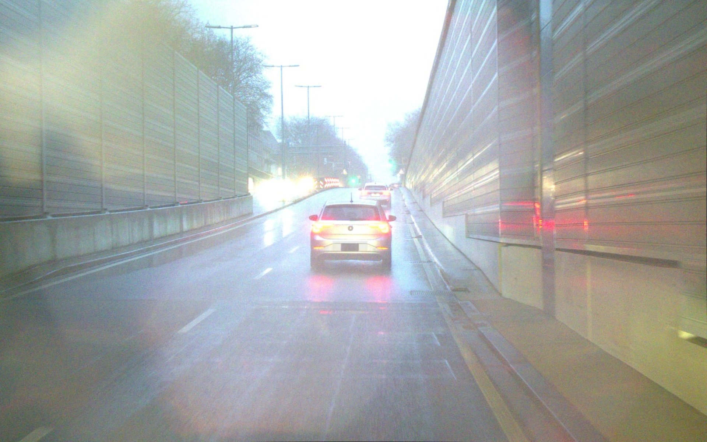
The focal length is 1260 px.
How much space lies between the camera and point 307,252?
25.2 m

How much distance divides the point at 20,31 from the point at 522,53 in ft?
31.1

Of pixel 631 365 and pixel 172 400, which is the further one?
pixel 631 365

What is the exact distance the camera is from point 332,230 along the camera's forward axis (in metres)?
25.3

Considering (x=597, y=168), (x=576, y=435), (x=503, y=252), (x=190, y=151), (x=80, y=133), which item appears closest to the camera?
(x=576, y=435)

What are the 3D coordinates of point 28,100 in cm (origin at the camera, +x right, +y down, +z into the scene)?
(-582, -208, 2277)

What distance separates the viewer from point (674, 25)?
956 cm

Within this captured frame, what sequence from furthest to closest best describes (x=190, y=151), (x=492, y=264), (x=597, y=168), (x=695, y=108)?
(x=190, y=151) → (x=492, y=264) → (x=597, y=168) → (x=695, y=108)

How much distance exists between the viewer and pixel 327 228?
25321mm

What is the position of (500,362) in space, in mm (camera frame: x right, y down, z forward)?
(1463, 1415, 12317)

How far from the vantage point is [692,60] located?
901 cm

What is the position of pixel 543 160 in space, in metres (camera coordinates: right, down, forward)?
(2.58, -0.74, 16.97)

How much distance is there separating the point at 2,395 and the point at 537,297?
937cm

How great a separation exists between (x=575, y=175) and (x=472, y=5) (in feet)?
47.8

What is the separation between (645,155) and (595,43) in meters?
2.76

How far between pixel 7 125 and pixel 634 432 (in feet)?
51.9

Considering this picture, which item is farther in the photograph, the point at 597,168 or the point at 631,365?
the point at 597,168

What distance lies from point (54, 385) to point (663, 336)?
4.93m

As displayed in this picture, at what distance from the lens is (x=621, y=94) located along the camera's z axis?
39.1 ft

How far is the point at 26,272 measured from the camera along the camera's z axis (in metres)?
21.9

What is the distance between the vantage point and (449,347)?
13010 mm

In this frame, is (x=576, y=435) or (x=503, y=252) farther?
(x=503, y=252)

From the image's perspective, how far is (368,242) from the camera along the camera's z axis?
2524 centimetres
